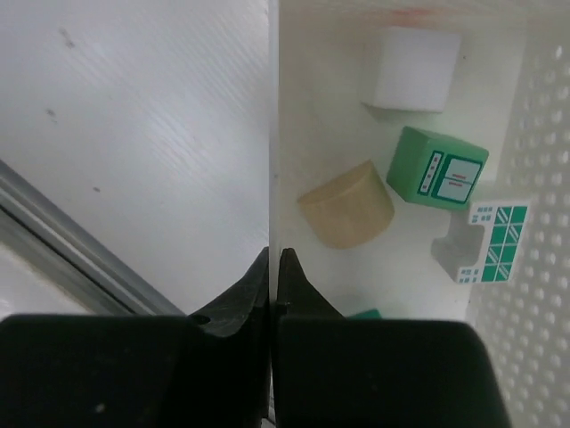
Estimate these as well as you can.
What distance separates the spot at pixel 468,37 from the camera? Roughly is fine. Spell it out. sixteen centimetres
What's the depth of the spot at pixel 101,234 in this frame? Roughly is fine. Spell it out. twenty-one centimetres
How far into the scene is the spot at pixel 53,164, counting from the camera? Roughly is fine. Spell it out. twenty centimetres
